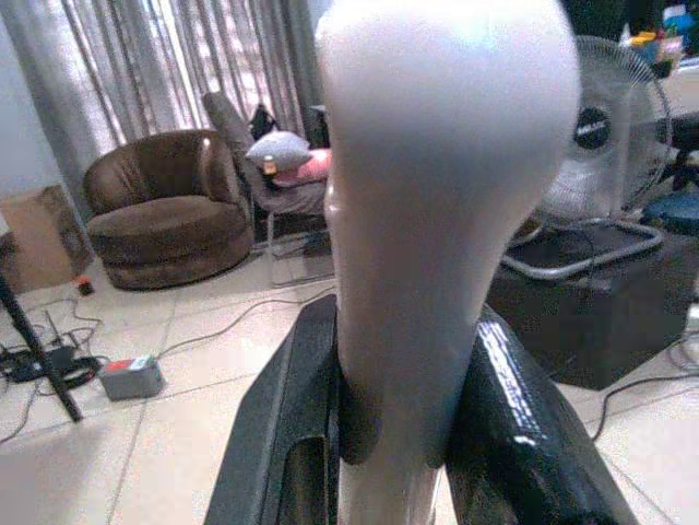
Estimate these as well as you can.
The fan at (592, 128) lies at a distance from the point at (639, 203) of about 0.215 metres.
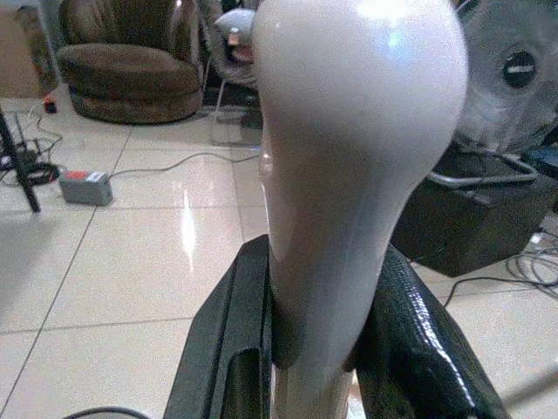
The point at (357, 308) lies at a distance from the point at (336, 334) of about 0.007 metres.
